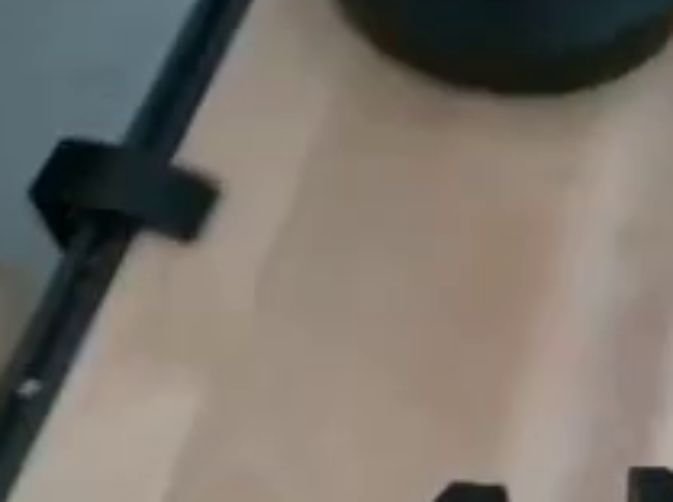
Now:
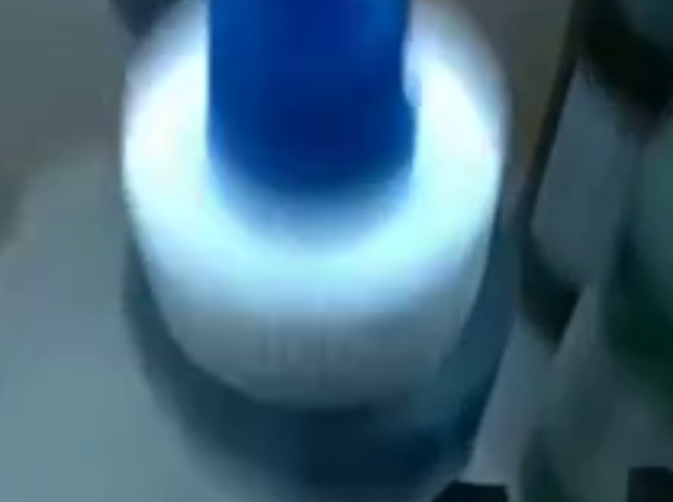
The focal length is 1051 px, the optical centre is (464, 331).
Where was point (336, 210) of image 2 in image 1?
out of view
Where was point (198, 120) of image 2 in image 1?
out of view
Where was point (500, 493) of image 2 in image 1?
on the gripper
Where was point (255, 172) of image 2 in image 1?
out of view
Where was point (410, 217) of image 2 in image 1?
out of view
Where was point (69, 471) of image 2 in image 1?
out of view
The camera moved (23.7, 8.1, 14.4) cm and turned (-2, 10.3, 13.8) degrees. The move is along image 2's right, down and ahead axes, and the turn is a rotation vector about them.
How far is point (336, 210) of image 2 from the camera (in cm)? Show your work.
In image 1: out of view, so can't triangulate
Depth by eye ≈ 7.2 cm
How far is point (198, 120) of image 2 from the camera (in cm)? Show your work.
In image 1: out of view, so can't triangulate
Depth by eye ≈ 7.3 cm
